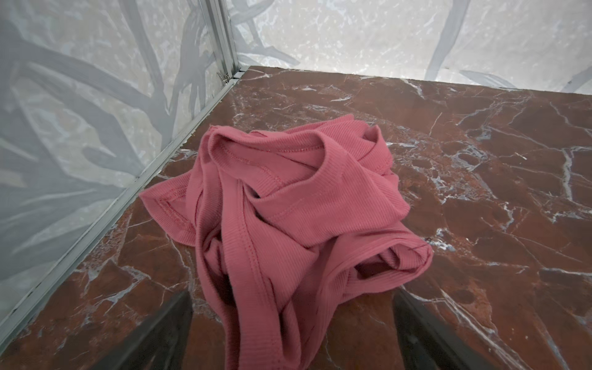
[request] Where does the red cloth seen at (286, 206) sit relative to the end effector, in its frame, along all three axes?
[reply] left 0.2 inches / up 0.4 inches / forward 2.3 inches
